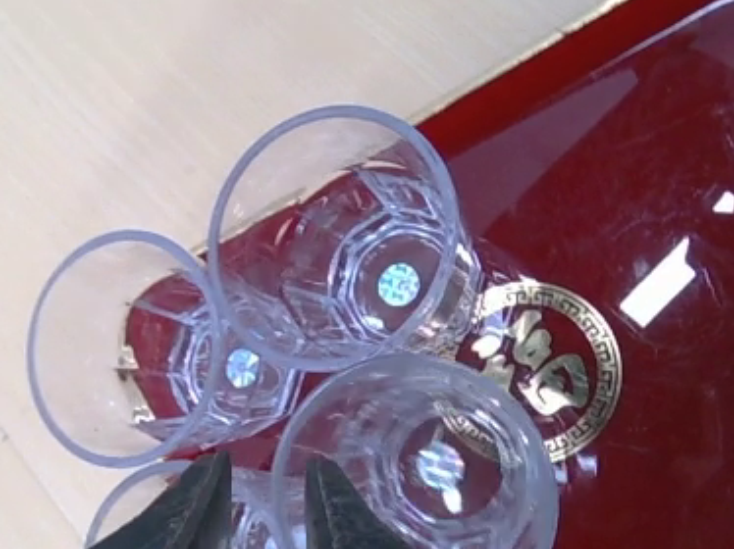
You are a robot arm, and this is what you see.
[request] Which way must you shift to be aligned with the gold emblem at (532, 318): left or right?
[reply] right
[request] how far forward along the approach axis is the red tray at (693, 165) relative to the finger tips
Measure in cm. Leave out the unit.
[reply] 10.1
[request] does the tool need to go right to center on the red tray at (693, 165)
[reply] yes
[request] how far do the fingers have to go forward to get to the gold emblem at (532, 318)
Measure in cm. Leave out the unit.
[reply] 7.9
